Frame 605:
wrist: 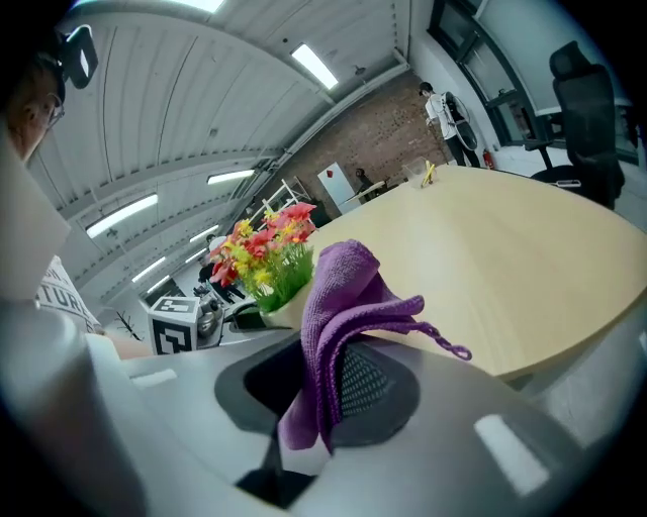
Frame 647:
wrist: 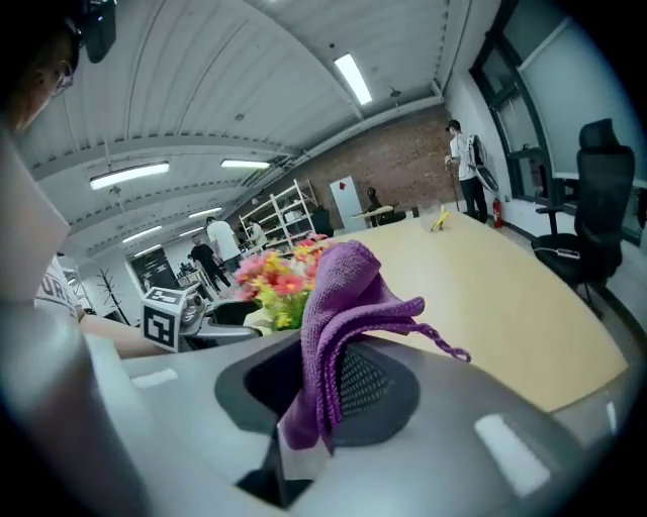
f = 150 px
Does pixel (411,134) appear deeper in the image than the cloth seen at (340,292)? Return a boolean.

true

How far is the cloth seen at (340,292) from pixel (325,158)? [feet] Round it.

Approximately 16 feet.

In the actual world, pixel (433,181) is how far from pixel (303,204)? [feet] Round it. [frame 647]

11 feet

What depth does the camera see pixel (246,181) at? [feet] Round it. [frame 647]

The camera is 14 feet from pixel (246,181).

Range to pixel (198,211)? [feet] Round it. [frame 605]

I'd estimate 12 feet.

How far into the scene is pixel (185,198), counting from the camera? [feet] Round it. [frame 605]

The depth is 10 feet.

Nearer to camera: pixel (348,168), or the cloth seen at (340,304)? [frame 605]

The cloth seen at (340,304) is closer to the camera.

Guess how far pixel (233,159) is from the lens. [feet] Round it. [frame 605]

9 feet from the camera.

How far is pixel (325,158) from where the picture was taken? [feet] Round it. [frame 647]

Approximately 13 feet.

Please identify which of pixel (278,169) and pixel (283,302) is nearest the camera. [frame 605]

Pixel (283,302) is in front.

